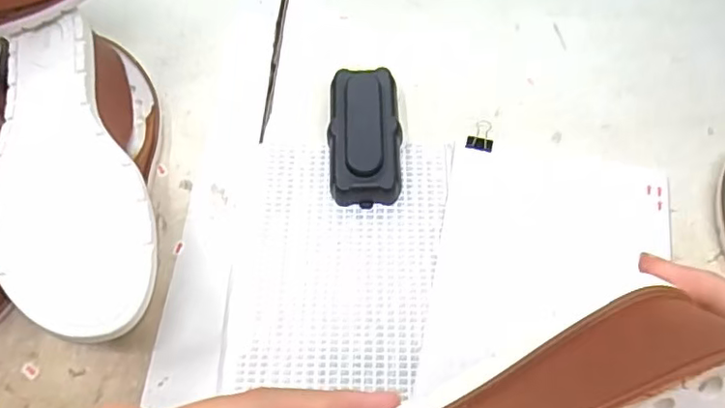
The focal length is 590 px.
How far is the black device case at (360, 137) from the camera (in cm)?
42.5
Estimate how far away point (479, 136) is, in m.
0.427
